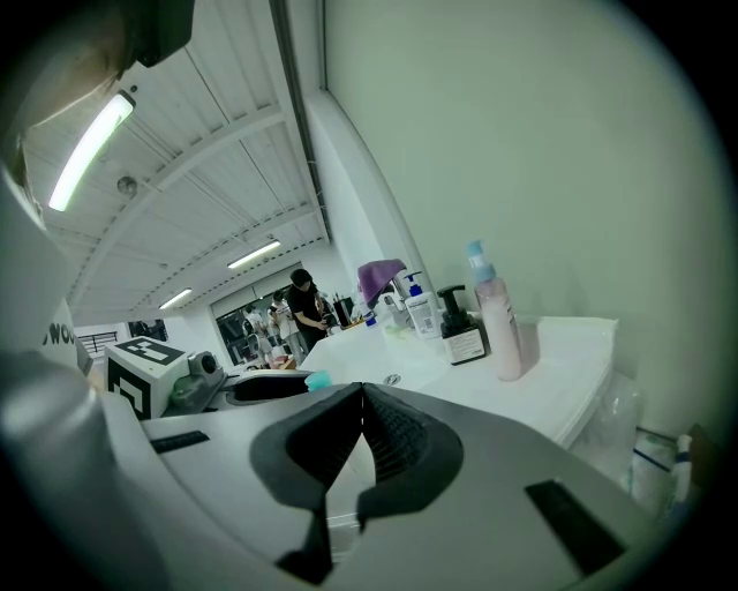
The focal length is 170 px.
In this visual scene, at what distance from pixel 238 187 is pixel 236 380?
2.80 m

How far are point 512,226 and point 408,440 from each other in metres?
0.47

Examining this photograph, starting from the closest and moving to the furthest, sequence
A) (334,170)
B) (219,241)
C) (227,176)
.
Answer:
(334,170), (227,176), (219,241)

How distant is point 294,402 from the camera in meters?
0.08

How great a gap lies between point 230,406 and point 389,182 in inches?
38.73

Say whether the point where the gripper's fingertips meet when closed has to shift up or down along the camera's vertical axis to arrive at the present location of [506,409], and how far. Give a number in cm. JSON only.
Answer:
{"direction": "down", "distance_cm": 6.6}

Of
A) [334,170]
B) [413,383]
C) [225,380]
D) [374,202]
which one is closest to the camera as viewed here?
[225,380]

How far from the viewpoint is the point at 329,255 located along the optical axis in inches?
144.39

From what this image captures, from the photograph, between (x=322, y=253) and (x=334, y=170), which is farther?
(x=322, y=253)

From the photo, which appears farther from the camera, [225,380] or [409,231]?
[409,231]

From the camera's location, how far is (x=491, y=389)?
17.3 cm

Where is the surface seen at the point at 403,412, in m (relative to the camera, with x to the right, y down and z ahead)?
(0.017, 0.053, 0.070)

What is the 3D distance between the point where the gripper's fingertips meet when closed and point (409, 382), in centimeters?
21.7

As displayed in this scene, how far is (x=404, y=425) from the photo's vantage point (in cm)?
6.8

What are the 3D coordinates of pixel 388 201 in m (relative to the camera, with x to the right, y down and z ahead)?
(0.111, -0.477, 0.808)

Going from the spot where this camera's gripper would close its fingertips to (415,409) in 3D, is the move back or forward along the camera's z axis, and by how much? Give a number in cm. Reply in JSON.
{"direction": "back", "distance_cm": 3.4}

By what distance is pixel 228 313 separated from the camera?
3452mm

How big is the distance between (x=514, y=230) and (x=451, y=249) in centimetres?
26.7

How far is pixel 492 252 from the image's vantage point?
0.41 metres

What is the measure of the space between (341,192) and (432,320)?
44.25 inches

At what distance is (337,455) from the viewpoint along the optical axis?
74 millimetres

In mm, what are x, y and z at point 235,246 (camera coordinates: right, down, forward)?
(-2508, -966, 2845)

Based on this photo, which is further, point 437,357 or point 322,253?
point 322,253

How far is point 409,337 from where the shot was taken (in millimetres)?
482

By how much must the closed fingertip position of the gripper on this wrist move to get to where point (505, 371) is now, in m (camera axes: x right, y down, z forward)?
(0.178, 0.038, 0.064)

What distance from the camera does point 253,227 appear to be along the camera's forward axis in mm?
2871

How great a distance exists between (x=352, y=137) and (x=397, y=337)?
1104mm
